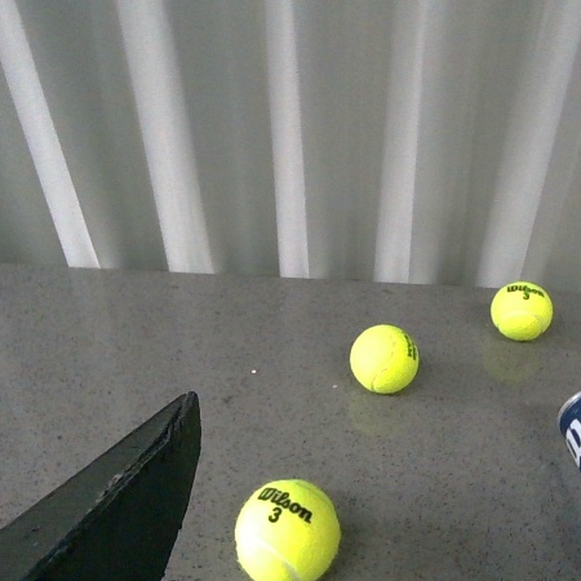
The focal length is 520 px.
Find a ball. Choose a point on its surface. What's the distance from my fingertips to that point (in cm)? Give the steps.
Where the fingertips would meet: pixel (405, 415), depth ≈ 10.2 cm
Ball: pixel (288, 533), depth ≈ 31.3 cm
Forward = object depth − fingertip depth = 31.3 − 10.2 = 21.1 cm
Right of the fingertips ≈ -5.2 cm
Down from the fingertips ≈ 11.7 cm
Distance = √(forward² + right² + down²) = √(21.1² + (-5.2)² + 11.7²) = 24.7 cm
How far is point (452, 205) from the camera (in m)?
0.670
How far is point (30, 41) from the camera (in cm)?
54.5
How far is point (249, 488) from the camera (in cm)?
40.8
